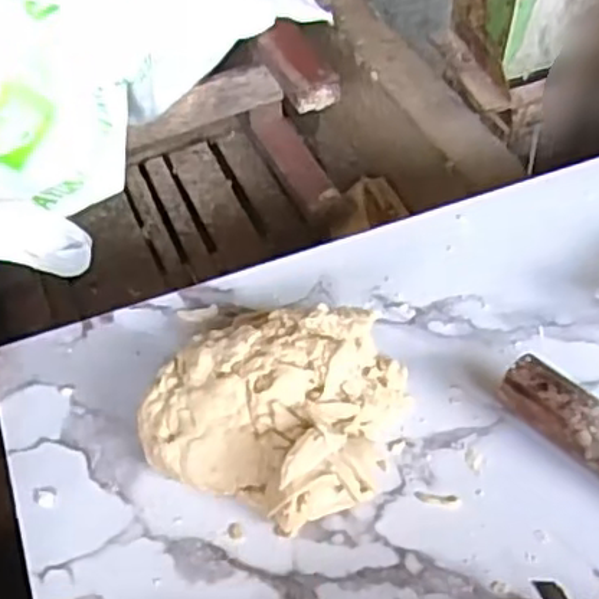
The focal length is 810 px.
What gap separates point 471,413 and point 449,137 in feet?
1.834

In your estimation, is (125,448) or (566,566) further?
(125,448)

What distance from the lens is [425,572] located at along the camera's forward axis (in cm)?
44.6

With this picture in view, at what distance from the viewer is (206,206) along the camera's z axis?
118.8cm

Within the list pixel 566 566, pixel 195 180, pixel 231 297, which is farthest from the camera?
pixel 195 180

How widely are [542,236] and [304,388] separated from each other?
0.770 ft

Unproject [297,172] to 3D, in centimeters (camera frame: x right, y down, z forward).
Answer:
(-0.4, -17.1, 113.3)

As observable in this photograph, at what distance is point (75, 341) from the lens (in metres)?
0.562

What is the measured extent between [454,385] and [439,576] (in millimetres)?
130

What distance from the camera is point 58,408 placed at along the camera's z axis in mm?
528

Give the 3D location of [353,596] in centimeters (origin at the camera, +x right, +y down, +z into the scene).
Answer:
(3.0, 16.7, 44.0)

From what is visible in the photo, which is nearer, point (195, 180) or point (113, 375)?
point (113, 375)

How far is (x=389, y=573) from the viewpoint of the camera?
44.6cm

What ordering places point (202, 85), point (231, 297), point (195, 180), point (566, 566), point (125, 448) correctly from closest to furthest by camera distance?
point (566, 566), point (125, 448), point (231, 297), point (202, 85), point (195, 180)

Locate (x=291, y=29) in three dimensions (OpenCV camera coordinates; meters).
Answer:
(-0.011, -0.326, 1.036)

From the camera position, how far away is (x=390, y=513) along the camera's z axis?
0.470 meters

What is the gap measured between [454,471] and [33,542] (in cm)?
25.7

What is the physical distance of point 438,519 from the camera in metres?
0.467

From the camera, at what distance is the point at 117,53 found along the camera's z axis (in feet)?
3.018

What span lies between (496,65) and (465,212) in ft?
1.355

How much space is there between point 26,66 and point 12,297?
284 mm

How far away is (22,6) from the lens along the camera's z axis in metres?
0.888

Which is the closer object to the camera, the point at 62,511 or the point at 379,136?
the point at 62,511
